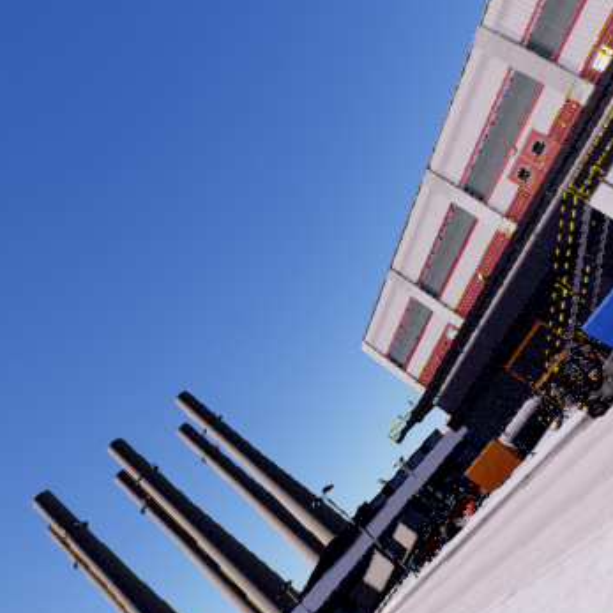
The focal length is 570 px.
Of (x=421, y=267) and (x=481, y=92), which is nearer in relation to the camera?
(x=481, y=92)

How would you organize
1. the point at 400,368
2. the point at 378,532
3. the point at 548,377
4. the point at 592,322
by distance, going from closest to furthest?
the point at 592,322, the point at 548,377, the point at 400,368, the point at 378,532

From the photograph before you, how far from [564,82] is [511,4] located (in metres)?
4.43

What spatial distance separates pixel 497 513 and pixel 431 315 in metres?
16.3

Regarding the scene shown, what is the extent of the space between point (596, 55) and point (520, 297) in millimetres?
13502

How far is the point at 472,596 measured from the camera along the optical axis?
17264mm

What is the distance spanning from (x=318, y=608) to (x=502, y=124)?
57484 mm

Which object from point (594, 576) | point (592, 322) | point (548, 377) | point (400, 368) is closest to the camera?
point (594, 576)

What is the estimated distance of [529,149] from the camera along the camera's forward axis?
101 feet

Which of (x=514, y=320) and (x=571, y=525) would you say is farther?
(x=514, y=320)

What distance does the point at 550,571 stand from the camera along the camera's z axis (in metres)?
10.3

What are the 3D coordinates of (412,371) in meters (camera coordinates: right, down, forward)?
(8.67, 5.43, 44.47)

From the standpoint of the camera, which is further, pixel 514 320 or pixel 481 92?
pixel 514 320

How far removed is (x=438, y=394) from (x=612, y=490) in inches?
1272

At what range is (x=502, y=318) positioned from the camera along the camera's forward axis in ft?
120

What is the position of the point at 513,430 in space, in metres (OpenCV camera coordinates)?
(13.11, 7.87, 34.10)

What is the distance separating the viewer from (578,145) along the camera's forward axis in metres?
28.8

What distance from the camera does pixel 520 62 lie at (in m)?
29.1

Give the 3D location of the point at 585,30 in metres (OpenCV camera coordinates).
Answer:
(12.75, -12.20, 26.82)

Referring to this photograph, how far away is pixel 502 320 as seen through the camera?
36.6m

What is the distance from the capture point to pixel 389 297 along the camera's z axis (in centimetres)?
4246

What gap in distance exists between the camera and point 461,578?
22.2 m

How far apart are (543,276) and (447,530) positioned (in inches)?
731
